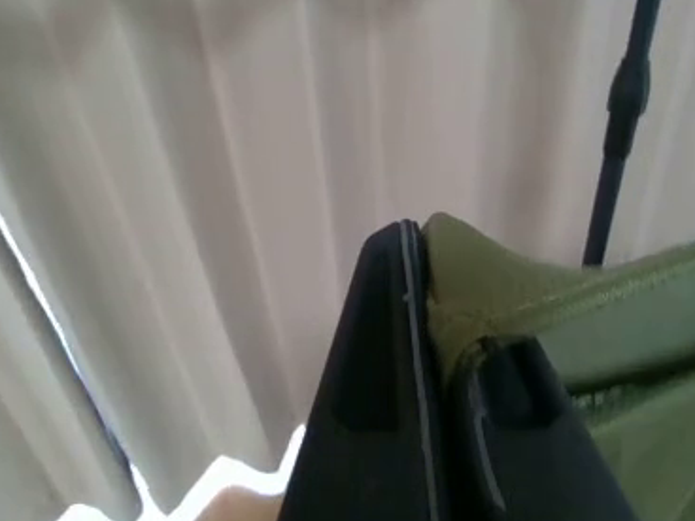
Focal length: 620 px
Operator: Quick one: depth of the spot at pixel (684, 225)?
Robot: ~44.4 in.
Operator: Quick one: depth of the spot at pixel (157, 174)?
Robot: ~29.1 in.
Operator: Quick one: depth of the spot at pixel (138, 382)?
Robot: ~35.8 in.
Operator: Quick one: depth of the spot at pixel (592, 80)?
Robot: ~34.2 in.
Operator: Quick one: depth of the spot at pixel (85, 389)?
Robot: ~34.4 in.
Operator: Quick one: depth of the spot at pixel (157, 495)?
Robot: ~41.0 in.
